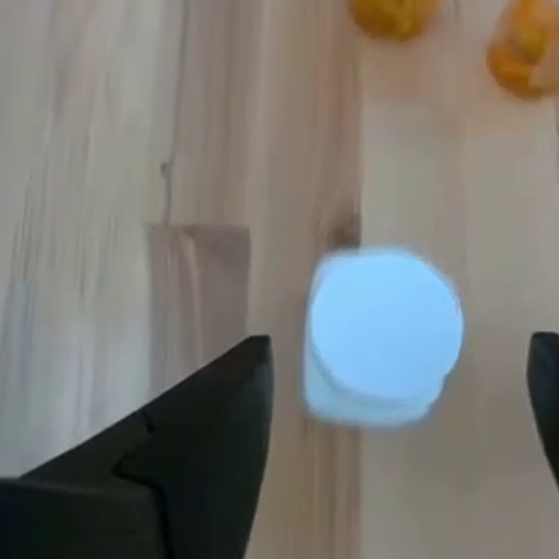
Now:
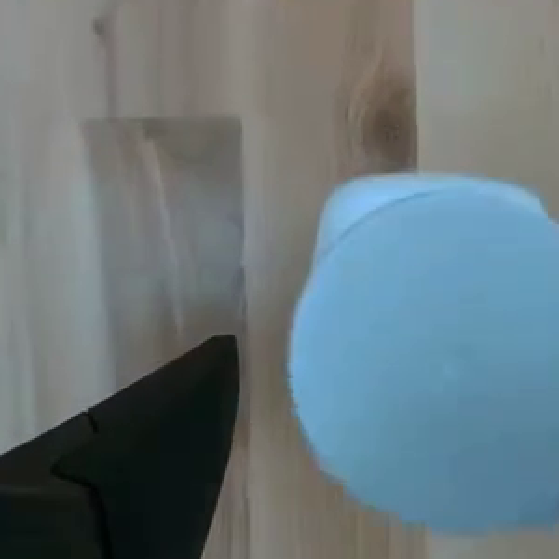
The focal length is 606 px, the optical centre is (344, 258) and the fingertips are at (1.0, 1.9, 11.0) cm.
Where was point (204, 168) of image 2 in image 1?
[224, 259]
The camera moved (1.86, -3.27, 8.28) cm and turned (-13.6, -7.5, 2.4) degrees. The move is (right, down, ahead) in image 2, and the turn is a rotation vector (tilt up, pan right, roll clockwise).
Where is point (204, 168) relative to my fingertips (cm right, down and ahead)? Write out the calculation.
Same point in image 1: (224, 259)
Lens distortion: small
Without the rotation = (224, 259) rotated by (13.6, 7.5, -2.4) degrees = (300, 117)
Parallax in x = 300 - 204 = 96 px
Pixels from centre = 300 - 344 = -44 px
Depth = (focal length * move right - pixels from centre * move ahead) / parallax = (606 * 1.86 - (-44) * 8.28) / 96 = (1127.16 - (-364.32)) / 96 = 1491.48 / 96 = 15.5 cm
Right of the camera = (x - centre x) * depth / focal length = (204 - 344) * 15.5 / 606 = -3.6 cm
Down from the camera = (y - centre y) * depth / focal length = (168 - 258) * 15.5 / 606 = -2.3 cm
Offset = (right, down, depth) - fingertips = (-3.6, -2.3, 15.5) - (1.0, 1.9, 11.0) = (-4.6, -4.2, 4.5) cm
Would the fingertips close on that exact spot? no
